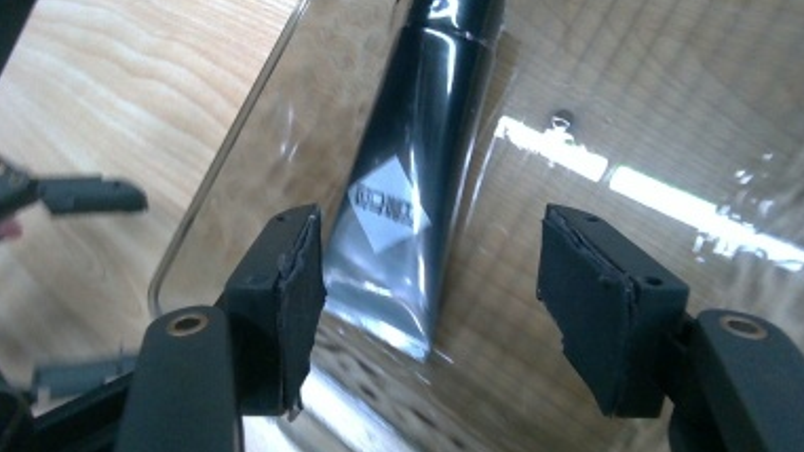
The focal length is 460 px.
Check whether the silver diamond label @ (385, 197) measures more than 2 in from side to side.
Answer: nope
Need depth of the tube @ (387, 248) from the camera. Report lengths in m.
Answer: Approximately 0.177 m.
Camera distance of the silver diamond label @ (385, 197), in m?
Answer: 0.176 m or so.
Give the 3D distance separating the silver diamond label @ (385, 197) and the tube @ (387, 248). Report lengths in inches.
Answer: Roughly 0.8 in.
